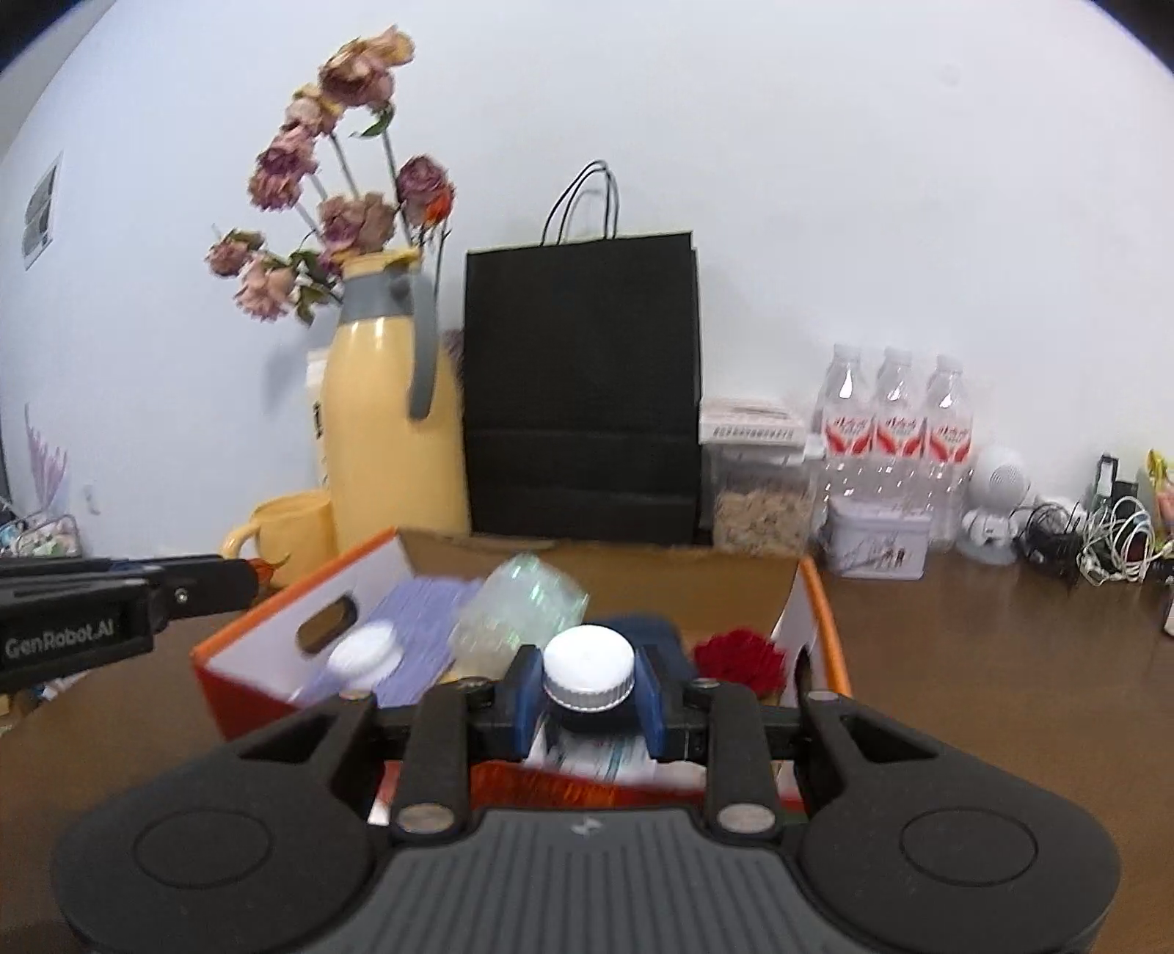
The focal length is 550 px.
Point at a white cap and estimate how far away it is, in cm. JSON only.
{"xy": [588, 664], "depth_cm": 13.9}
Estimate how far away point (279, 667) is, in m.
0.29
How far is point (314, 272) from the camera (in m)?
0.55
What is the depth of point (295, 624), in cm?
31.4
